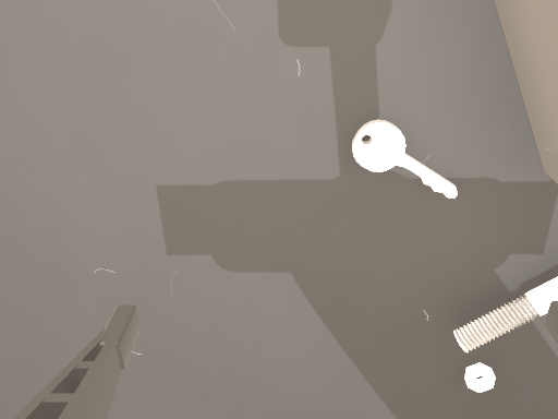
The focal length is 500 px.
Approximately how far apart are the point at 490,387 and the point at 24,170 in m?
0.249

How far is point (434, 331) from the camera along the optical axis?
9.85 inches

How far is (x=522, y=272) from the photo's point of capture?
232 mm

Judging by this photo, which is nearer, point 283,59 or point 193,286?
point 283,59

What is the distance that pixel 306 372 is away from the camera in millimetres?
267

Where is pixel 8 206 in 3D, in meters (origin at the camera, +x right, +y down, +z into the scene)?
(-0.125, -0.001, 0.231)

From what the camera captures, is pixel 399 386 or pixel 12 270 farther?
pixel 399 386

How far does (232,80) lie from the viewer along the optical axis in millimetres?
199

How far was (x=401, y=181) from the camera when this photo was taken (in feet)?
0.705

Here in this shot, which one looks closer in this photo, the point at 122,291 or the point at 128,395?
the point at 122,291

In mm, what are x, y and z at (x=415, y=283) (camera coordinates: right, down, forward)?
(65, 35, 238)

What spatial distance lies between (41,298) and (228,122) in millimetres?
137

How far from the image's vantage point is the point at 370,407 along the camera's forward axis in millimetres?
276

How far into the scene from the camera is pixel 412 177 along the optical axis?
0.214 metres

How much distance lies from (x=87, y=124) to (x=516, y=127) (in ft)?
0.579

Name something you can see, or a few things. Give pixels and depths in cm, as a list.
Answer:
- bolt (508, 316): 22.6 cm
- key (392, 154): 20.6 cm
- nut (481, 382): 26.0 cm

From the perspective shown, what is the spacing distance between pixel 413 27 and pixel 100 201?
15.1cm

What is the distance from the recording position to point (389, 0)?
0.183 metres
